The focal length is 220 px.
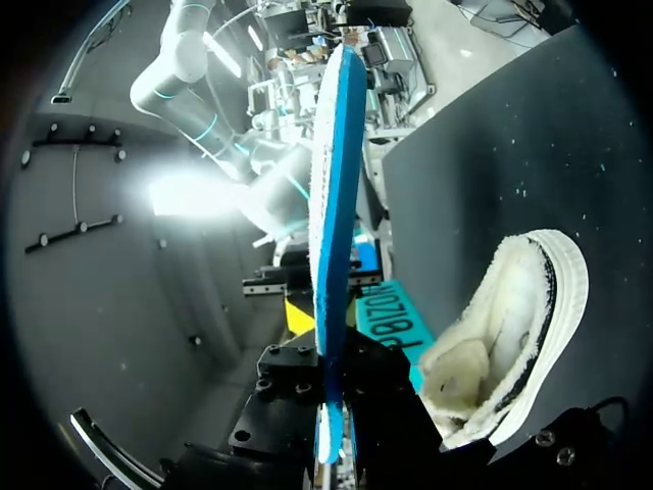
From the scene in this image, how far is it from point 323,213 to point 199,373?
144.64 inches

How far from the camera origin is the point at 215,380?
9.200 feet

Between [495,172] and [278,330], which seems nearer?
[495,172]

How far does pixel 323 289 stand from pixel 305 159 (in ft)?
0.999

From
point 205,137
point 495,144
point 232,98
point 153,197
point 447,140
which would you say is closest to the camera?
point 495,144

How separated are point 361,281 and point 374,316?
0.366m

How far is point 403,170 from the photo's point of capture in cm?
44.9

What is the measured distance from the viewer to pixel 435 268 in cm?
36.2

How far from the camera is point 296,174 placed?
327mm

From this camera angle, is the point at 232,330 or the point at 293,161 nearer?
the point at 293,161

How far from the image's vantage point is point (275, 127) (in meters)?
1.234

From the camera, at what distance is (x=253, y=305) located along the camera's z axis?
4.530 m

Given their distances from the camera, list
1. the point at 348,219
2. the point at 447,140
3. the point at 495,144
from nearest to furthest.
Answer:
the point at 348,219 < the point at 495,144 < the point at 447,140

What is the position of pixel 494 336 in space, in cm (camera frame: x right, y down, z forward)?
(14.3, 7.5, 13.9)

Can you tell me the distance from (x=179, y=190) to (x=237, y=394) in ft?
10.058

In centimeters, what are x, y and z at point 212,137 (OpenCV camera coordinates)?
(-33.3, -31.7, 47.6)

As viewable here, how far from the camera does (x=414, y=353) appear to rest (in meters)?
0.369

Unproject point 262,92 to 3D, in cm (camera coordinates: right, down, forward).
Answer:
(-66.7, -152.6, 159.3)

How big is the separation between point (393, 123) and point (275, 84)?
5.024ft

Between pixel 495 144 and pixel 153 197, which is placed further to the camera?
pixel 153 197

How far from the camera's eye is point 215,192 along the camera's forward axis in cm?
233.3

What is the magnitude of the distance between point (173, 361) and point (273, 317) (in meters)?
2.760

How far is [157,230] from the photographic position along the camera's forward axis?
6.688ft
